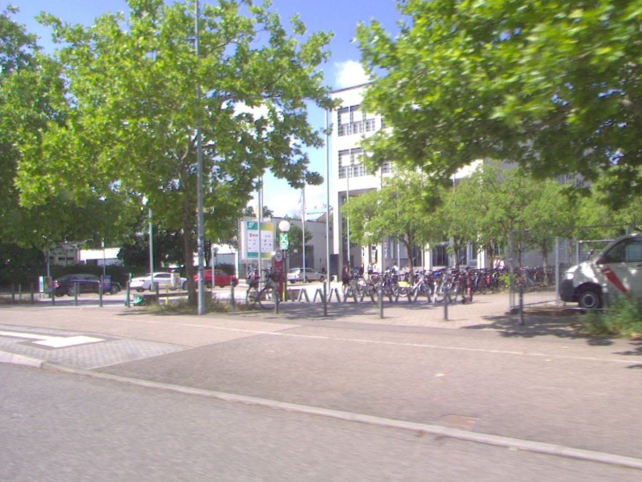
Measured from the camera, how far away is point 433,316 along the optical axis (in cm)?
1215

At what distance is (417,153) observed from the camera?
34.3 feet

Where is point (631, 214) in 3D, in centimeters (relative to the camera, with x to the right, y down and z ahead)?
(1502, -130, 2469)

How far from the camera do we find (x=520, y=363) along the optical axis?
686 cm

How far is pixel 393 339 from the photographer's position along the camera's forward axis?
365 inches

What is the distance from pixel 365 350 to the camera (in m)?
8.36

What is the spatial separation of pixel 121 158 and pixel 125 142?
1.44 meters

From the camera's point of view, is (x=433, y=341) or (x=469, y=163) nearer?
(x=433, y=341)

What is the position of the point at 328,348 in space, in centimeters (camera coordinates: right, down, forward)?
(14, 165, 872)

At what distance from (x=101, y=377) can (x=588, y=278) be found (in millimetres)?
10512

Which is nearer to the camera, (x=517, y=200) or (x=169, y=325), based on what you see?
(x=169, y=325)

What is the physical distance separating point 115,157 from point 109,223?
9.00 metres

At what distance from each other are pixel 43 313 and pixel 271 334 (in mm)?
8501

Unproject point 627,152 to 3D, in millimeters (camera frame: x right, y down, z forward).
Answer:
(7597, -2153, 12729)

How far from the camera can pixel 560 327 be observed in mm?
9671

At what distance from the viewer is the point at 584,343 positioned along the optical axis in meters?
8.04

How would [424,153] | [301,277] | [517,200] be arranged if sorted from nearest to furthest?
[424,153]
[517,200]
[301,277]

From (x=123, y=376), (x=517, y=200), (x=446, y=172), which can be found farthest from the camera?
(x=517, y=200)

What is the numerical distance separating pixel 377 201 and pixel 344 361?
19.7 m

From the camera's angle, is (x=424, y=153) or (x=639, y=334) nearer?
(x=639, y=334)

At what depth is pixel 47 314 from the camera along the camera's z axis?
1543cm

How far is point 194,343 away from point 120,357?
4.39ft

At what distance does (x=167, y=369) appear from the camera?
768 centimetres
